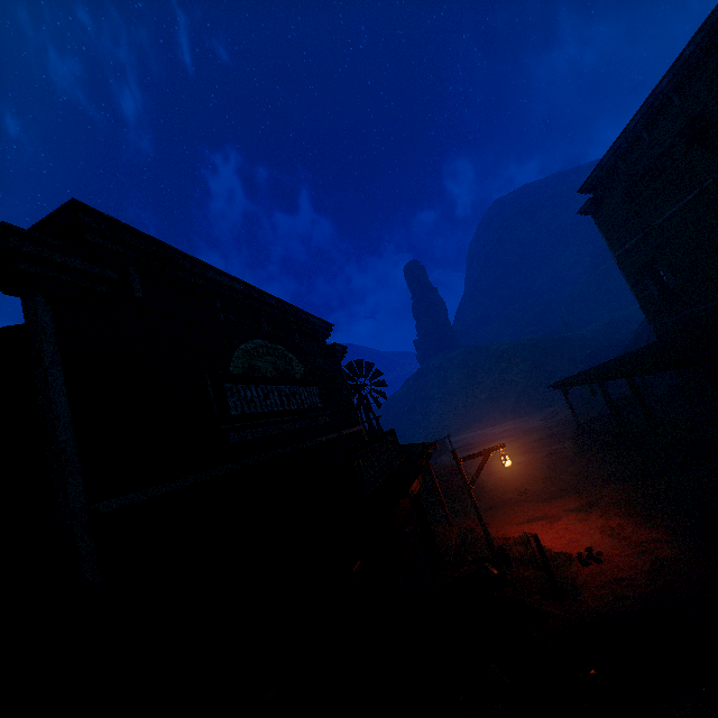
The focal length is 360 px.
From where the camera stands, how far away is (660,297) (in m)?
16.6

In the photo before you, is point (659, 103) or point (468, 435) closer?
point (659, 103)

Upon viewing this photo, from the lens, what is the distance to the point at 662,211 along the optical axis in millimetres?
14906

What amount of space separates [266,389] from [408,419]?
6526 cm

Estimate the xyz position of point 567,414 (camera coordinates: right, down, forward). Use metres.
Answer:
(19.44, 5.19, 33.53)

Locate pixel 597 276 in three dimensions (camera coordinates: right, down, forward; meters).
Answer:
(49.14, -17.00, 74.00)

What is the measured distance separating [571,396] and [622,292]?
140 ft

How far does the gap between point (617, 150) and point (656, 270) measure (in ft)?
18.4

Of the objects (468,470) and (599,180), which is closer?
(599,180)

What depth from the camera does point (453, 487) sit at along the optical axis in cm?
1850

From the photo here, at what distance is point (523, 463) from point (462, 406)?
35388mm

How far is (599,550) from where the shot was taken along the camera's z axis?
9352 mm

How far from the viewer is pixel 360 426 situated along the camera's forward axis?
13.0 meters

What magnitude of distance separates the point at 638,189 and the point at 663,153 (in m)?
1.82

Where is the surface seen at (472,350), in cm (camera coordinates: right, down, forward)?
(2023, -149, 6378)

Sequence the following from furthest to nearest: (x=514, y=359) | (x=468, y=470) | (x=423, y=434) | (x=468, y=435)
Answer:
1. (x=423, y=434)
2. (x=514, y=359)
3. (x=468, y=435)
4. (x=468, y=470)

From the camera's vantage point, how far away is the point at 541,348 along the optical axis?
54.1 meters

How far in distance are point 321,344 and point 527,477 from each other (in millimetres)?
13079

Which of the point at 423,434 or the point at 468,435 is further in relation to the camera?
the point at 423,434

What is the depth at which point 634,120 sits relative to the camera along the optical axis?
14.3m

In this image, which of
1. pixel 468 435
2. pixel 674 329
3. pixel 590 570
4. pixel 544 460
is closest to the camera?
pixel 590 570

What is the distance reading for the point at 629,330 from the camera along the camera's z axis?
5366 centimetres

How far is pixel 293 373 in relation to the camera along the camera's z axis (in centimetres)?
960
